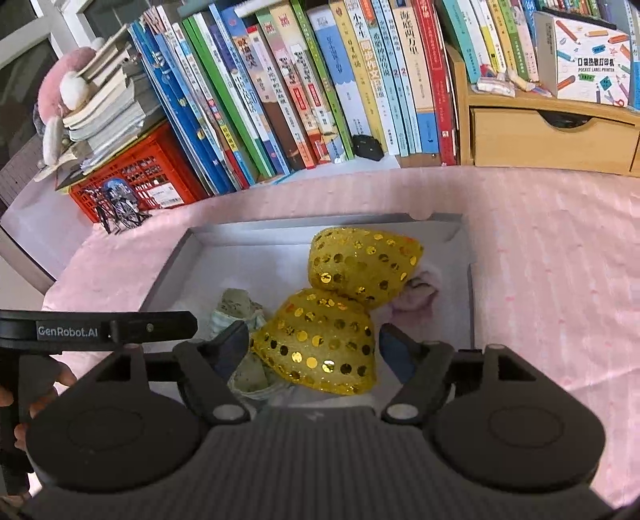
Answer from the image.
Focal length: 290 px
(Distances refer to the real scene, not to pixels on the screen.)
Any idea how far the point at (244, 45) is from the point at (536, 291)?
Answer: ~15 inches
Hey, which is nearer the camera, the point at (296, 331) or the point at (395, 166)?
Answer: the point at (296, 331)
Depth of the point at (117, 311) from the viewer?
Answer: ~13 inches
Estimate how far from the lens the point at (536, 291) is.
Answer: ~7 inches
